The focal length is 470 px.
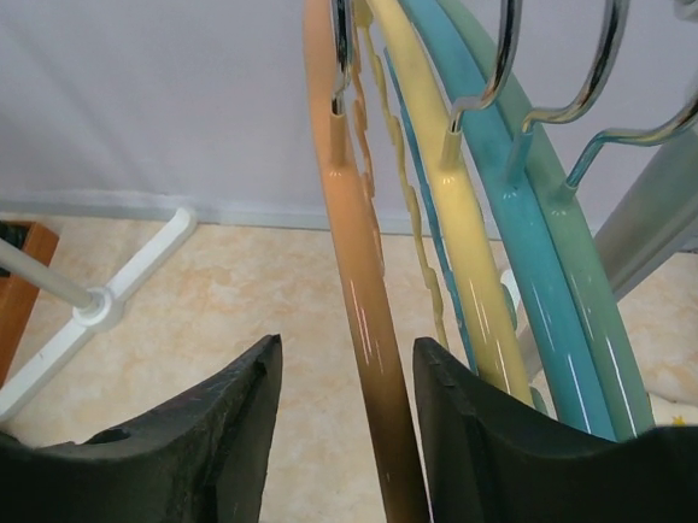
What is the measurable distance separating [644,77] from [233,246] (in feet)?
1.709

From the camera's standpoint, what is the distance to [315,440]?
0.550 m

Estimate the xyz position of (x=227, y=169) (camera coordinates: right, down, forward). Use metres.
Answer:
(-0.163, -0.123, 0.640)

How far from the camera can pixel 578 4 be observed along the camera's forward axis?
36.9 cm

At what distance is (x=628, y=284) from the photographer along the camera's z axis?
152 millimetres

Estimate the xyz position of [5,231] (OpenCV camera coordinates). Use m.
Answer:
(-0.473, -0.040, 0.654)

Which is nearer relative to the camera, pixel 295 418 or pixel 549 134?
pixel 549 134

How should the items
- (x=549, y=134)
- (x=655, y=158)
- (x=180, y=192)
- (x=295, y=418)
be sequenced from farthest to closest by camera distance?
(x=180, y=192) > (x=295, y=418) > (x=549, y=134) > (x=655, y=158)

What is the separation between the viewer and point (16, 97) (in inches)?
22.20

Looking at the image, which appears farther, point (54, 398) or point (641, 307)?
point (54, 398)

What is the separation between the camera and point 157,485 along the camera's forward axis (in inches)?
2.07

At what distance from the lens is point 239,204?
2.289 ft

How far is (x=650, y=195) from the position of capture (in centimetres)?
11.6

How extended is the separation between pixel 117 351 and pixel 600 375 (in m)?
0.646

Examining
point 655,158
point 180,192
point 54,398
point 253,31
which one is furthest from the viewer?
point 180,192

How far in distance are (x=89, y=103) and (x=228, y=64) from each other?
0.654ft

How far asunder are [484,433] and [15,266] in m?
0.561

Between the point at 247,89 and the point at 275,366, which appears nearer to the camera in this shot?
the point at 275,366

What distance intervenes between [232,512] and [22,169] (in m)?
0.807

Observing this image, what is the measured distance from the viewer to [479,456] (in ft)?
0.231

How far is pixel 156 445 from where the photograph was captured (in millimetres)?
63

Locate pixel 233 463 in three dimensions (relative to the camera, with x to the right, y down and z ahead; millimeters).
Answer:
(-21, 37, 85)

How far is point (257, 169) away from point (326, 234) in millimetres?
128
